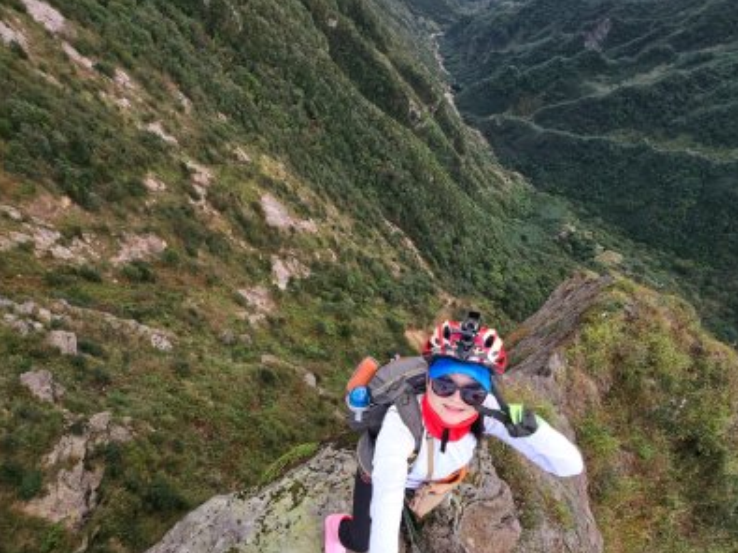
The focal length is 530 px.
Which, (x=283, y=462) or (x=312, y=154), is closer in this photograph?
(x=283, y=462)

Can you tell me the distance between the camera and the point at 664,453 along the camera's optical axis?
42.8 feet

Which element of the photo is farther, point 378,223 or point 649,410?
point 378,223

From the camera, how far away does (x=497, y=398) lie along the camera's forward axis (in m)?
5.47

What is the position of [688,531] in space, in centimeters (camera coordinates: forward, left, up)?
(1264, -780, -625)

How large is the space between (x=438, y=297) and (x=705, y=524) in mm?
52061

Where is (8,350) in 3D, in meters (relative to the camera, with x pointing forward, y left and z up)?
(18.66, 12.81, -2.66)

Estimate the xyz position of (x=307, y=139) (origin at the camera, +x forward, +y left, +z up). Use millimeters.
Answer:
(72305, 8151, 17824)

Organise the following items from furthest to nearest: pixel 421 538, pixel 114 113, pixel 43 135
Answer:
pixel 114 113, pixel 43 135, pixel 421 538

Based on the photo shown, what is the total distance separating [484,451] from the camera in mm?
8420

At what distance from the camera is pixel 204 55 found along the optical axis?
62.8 m

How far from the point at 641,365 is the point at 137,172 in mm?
34558

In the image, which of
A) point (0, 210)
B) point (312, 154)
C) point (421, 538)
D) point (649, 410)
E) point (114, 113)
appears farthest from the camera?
point (312, 154)

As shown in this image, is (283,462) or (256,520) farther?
(283,462)

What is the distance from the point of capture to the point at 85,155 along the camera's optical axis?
111ft

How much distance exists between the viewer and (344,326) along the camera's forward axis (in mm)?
43344

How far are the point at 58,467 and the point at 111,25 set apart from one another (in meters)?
45.7

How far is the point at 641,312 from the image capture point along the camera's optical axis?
1515 centimetres

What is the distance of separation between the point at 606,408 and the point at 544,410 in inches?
136

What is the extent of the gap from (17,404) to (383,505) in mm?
15808

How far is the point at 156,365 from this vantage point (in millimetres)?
23662

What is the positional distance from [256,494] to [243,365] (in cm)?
2154

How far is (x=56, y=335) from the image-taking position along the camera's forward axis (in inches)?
810
